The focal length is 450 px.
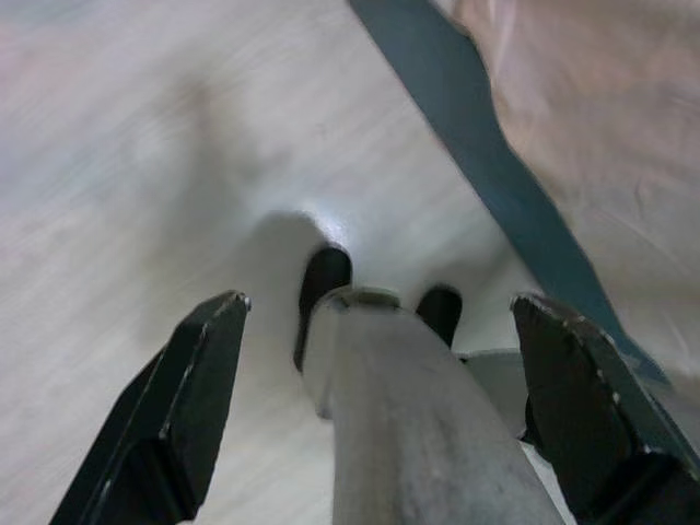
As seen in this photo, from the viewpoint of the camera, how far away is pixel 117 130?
546 mm

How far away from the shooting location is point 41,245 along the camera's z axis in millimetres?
563

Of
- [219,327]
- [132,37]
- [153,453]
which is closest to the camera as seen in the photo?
[153,453]

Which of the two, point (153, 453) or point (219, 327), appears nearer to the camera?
point (153, 453)

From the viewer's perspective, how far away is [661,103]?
307 millimetres

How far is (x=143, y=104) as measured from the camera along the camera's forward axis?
550 mm

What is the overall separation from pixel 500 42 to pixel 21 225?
59.6 cm

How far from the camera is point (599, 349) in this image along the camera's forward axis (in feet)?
0.270

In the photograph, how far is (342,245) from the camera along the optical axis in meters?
0.627

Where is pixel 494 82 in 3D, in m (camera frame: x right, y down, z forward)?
(0.135, -0.172, 0.427)

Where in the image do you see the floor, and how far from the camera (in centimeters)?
(132, 164), 55.4 centimeters

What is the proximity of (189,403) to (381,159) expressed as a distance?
57.5cm

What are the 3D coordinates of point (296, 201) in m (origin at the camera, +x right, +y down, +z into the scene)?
(-0.080, -0.080, 0.608)

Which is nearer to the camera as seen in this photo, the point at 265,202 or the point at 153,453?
the point at 153,453

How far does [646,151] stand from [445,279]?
354 mm

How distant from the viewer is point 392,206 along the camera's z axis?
0.633m

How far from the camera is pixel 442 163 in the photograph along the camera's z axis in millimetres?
642

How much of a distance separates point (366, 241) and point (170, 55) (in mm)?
350
